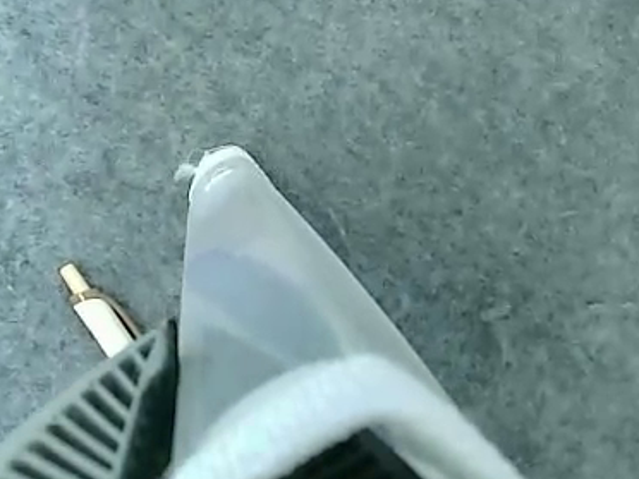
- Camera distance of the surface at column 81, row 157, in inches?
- roughly 11 inches
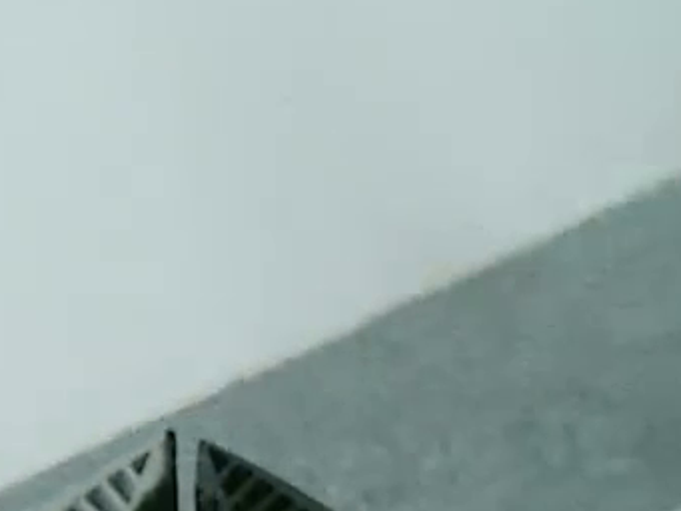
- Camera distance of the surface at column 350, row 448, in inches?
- roughly 15 inches
